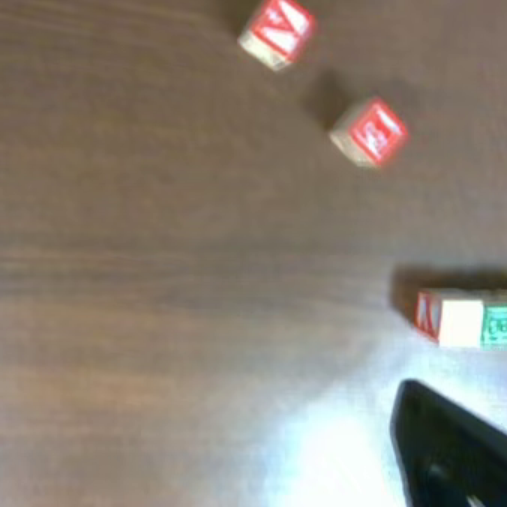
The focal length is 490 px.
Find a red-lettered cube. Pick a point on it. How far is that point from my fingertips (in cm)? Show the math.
Where the fingertips would meet: at (186, 410), depth ≈ 9.5 cm
Red-lettered cube: at (276, 33), depth ≈ 28.6 cm
Forward = object depth − fingertip depth = 28.6 − 9.5 = 19.1 cm
Right of the fingertips ≈ 5.2 cm
Down from the fingertips ≈ -15.4 cm
Distance = √(forward² + right² + down²) = √(19.1² + 5.2² + (-15.4)²) = 25.1 cm
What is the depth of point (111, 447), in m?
0.350
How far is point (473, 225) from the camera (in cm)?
35.7
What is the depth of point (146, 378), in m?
0.344
